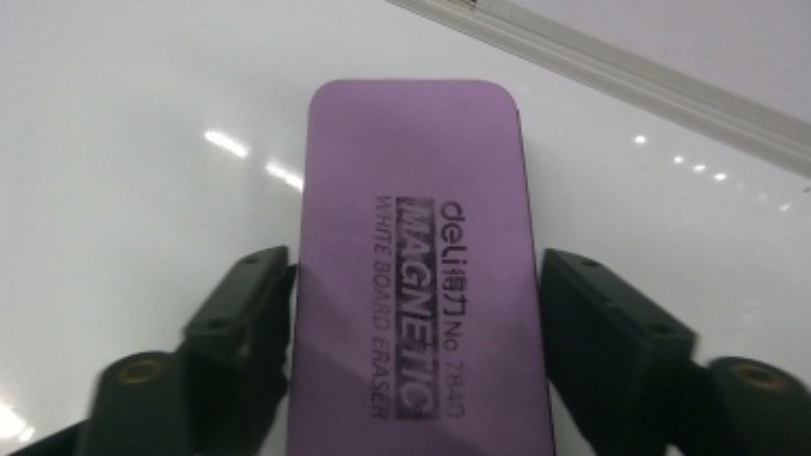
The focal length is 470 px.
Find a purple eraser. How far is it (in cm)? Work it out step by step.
Location: (420, 428)
Edges: (299, 299), (535, 299)
Span in pixels = 535 − 299 = 236 px
Actual span ≈ 4.3 cm
Depth = focal length × actual span / span in pixels = 470 × 4.3 / 236 = 8.6 cm
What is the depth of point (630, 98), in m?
0.145
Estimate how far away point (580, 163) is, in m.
0.138
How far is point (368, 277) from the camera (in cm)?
8.8
